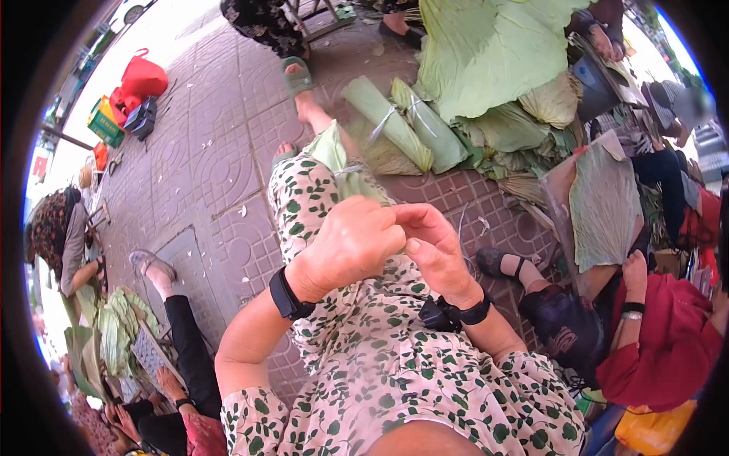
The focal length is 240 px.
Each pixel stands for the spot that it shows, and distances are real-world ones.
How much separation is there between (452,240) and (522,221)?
63.1cm

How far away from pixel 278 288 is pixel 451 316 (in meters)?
0.23

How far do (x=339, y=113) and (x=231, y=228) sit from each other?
1.767 ft

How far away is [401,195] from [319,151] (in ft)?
0.94

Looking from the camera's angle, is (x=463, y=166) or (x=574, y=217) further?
(x=463, y=166)

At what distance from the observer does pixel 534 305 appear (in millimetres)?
417

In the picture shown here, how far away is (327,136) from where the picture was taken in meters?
0.54

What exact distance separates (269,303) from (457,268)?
0.21 m

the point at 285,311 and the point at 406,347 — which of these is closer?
the point at 285,311

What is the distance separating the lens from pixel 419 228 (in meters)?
0.27

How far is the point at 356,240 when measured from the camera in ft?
0.70

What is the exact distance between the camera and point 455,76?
1.646 ft

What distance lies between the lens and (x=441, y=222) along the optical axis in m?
0.25

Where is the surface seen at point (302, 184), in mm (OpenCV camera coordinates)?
(-110, -76, 307)

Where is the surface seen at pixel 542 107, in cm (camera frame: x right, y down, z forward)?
(46.4, -38.1, 47.8)

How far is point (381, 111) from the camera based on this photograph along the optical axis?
0.67 m

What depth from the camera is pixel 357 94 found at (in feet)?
2.25

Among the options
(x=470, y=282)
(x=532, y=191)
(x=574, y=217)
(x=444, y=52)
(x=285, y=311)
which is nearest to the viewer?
(x=285, y=311)

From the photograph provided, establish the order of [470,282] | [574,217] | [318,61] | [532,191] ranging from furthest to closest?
1. [318,61]
2. [532,191]
3. [574,217]
4. [470,282]

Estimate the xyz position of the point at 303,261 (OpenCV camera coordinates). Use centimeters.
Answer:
(-8.3, 2.5, 24.1)

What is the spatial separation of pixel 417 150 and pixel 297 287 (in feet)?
1.81

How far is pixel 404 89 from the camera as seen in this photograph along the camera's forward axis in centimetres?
65.8

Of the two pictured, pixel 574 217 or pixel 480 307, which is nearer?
pixel 480 307
